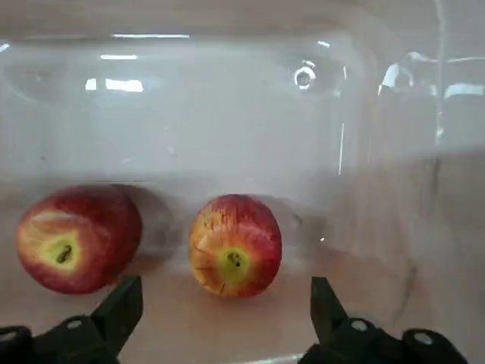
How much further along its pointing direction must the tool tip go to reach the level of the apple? 1.1 inches
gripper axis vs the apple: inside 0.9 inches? yes
